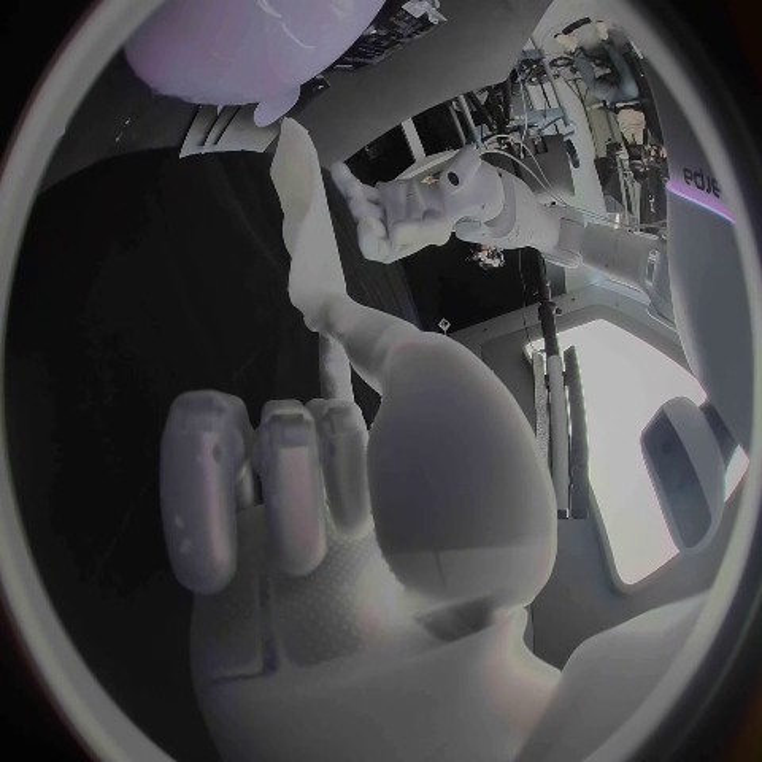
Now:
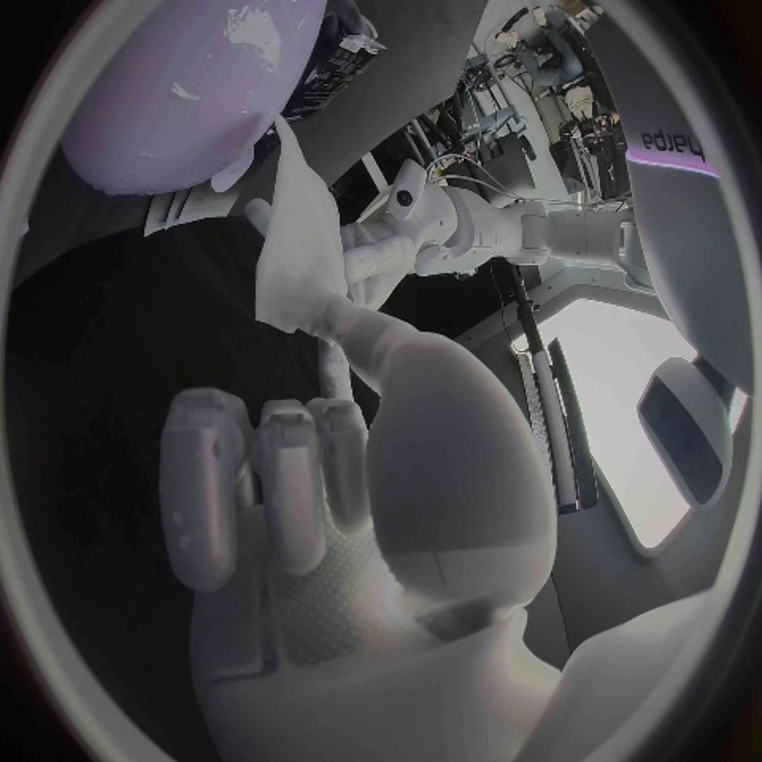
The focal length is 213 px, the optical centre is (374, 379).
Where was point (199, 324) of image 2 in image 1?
[220, 258]
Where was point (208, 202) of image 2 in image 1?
[248, 133]
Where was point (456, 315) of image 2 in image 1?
[476, 302]
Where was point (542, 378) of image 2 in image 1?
[552, 383]
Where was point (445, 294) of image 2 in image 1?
[468, 279]
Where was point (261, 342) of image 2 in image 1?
[280, 286]
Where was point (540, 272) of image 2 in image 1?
[566, 279]
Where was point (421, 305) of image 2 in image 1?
[442, 284]
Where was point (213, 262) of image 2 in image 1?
[240, 200]
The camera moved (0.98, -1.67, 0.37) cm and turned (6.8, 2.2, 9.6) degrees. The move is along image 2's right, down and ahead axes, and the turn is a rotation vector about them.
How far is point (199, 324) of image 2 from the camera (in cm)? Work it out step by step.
In image 1: (220, 258)
Lens distortion: too large to triangulate
Depth ≈ 51.6 cm
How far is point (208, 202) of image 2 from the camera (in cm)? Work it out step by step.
In image 1: (248, 133)
Lens distortion: too large to triangulate
Depth ≈ 24.4 cm
